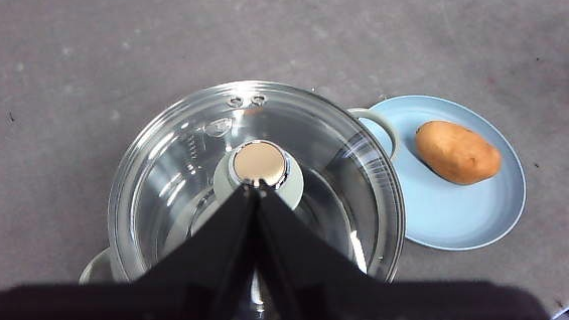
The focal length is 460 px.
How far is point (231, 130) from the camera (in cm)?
45.3
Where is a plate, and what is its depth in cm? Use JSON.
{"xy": [449, 216], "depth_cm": 51.5}
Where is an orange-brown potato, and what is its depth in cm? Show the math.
Pixel: (453, 151)
Edges: (443, 176), (469, 130)
Apparent span = sqrt((469 - 443)^2 + (176 - 130)^2) = 53 px
Physical span: about 6.1 cm
Depth = focal length * physical span / apparent span = 460 * 6.1 / 53 = 52.9 cm
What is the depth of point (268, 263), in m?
0.098
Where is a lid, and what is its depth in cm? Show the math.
Pixel: (178, 186)
Edges: (114, 180), (396, 180)
Apparent span = 396 - 114 = 282 px
Physical span: about 24.2 cm
Depth = focal length * physical span / apparent span = 460 * 24.2 / 282 = 39.5 cm
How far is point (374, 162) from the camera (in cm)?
40.7
